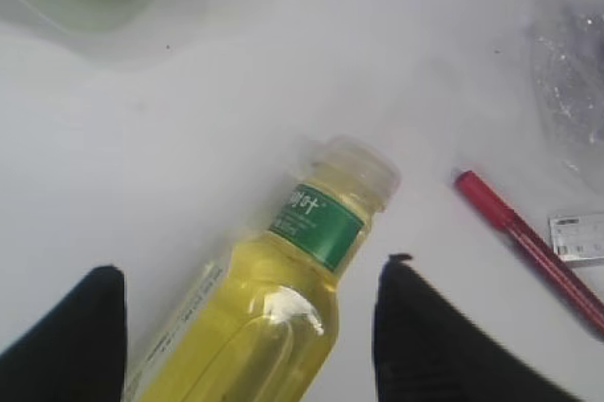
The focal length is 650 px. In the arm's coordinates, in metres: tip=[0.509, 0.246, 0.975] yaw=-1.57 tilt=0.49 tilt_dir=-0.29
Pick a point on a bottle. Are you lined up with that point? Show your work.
Bottle: at (222, 378)
Going straight down, the gripper lands at: (180, 243)
Offset right in the picture: about 0.016 m
Offset up in the picture: about -0.053 m
Picture right, in the arm's axes = (cos(yaw), sin(yaw)) = (cos(-1.57), sin(-1.57)) = (0.001, -1.000)
Picture up, in the arm's axes = (-sin(yaw), cos(yaw)) = (1.000, 0.001)
Move = offset right * picture right + offset up * picture up = 0.016 * (0.001, -1.000) + (-0.053) * (1.000, 0.001) = (-0.053, -0.016) m
Target = tip + move = (0.509, 0.246) + (-0.053, -0.016) = (0.456, 0.230) m
Distance to move = sqrt((-0.053)^2 + (-0.016)^2) = 0.055 m
Lined up (within 0.02 m)? 0.055 >= 0.02, so no
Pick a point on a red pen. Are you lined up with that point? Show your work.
Red pen: at (469, 184)
Going straight down, the gripper lands at: (180, 243)
Offset right in the picture: about 0.153 m
Offset up in the picture: about 0.033 m
Picture right, in the arm's axes = (cos(yaw), sin(yaw)) = (cos(-1.57), sin(-1.57)) = (0.001, -1.000)
Picture up, in the arm's axes = (-sin(yaw), cos(yaw)) = (1.000, 0.001)
Move = offset right * picture right + offset up * picture up = 0.153 * (0.001, -1.000) + 0.033 * (1.000, 0.001) = (0.033, -0.153) m
Target = tip + move = (0.509, 0.246) + (0.033, -0.153) = (0.542, 0.093) m
Distance to move = sqrt(0.033^2 + (-0.153)^2) = 0.157 m
Lined up (within 0.02 m)? 0.157 >= 0.02, so no
